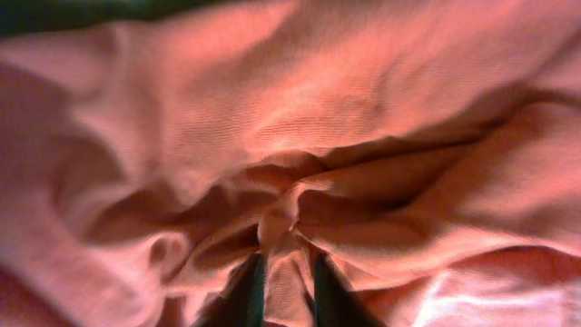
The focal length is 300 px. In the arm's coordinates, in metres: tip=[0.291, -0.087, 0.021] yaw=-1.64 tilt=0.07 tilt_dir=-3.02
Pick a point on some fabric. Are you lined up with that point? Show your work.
Fabric: at (287, 130)
Going straight down, the gripper lands at: (288, 247)
Offset right in the image ≈ -0.001 m
Offset up in the image ≈ 0.039 m
Image right, in the arm's axes = (cos(yaw), sin(yaw)) = (cos(-1.64), sin(-1.64)) = (-0.069, -0.998)
Image up, in the arm's axes = (-sin(yaw), cos(yaw)) = (0.998, -0.069)
Move = offset right · image right + offset up · image up = -0.001 · (-0.069, -0.998) + 0.039 · (0.998, -0.069) = (0.039, -0.002) m
Goal = tip + move = (0.291, -0.087) + (0.039, -0.002) = (0.330, -0.089) m
Distance to move = √(0.039² + (-0.002)²) = 0.039 m
Lined up (within 0.02 m)? 0.039 ≥ 0.02, so no
